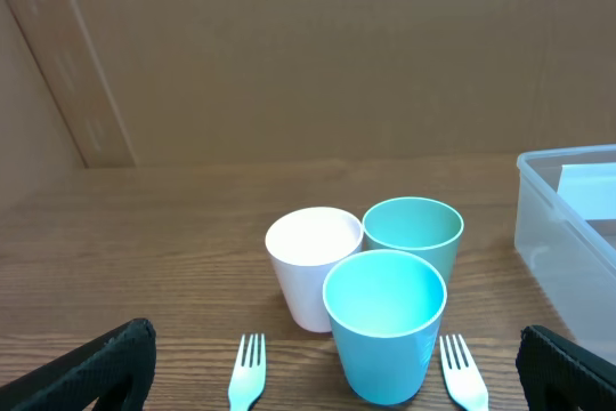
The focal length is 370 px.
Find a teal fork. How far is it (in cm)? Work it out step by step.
Position in the image: (249, 372)
Edges: (234, 369), (265, 377)
Size in the image = sqrt((265 - 234)^2 + (377 - 369)^2) = 32 px
Real size: about 2.5 cm
Depth = focal length * real size / size in the image = 370 * 2.5 / 32 = 28.9 cm
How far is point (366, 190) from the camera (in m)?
0.520
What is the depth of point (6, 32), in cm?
54.0
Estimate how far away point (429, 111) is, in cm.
57.1
